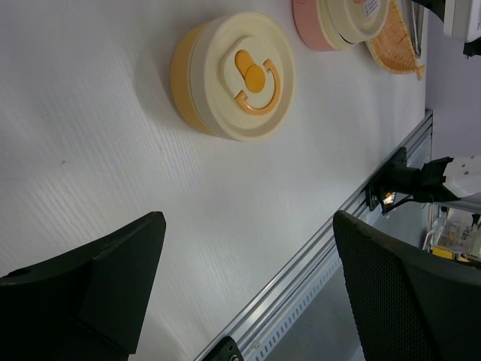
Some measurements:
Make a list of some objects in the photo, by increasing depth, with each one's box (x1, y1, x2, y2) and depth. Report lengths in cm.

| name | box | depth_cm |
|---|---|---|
| yellow round lunch box | [171, 12, 295, 141] | 25.5 |
| pink round lunch box | [292, 0, 352, 51] | 36.2 |
| orange woven basket | [365, 0, 425, 80] | 55.2 |
| metal tongs | [404, 0, 425, 59] | 62.2 |
| clear plastic bag | [433, 218, 478, 254] | 107.8 |

